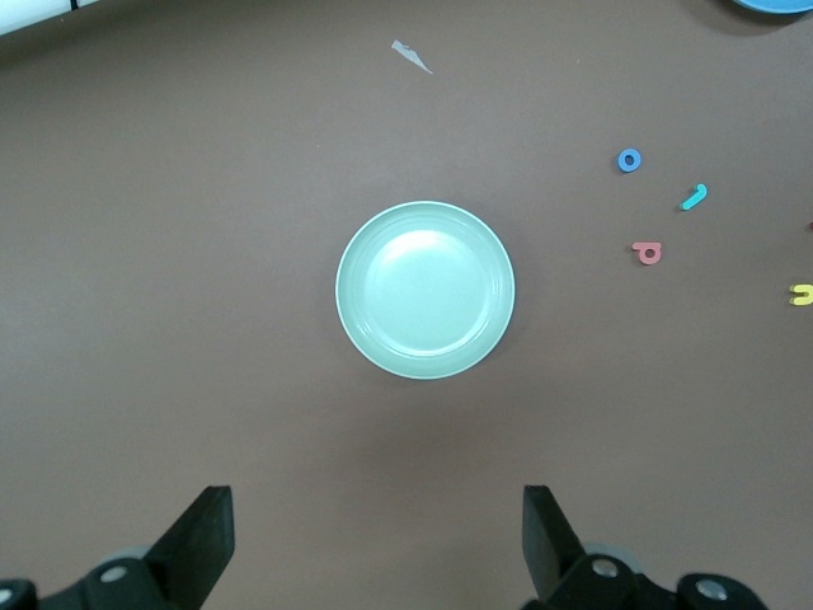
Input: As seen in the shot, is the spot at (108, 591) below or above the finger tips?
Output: In the shot, the spot at (108, 591) is below the finger tips.
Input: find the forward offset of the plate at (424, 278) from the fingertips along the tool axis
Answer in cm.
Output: Roughly 40.4 cm.
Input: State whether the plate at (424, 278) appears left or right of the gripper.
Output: Right, no doubt.
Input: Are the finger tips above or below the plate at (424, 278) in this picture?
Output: The finger tips appear below the plate at (424, 278) in the picture.
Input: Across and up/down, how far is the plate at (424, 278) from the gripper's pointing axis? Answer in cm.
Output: Move 2.6 cm right and 6.3 cm up.
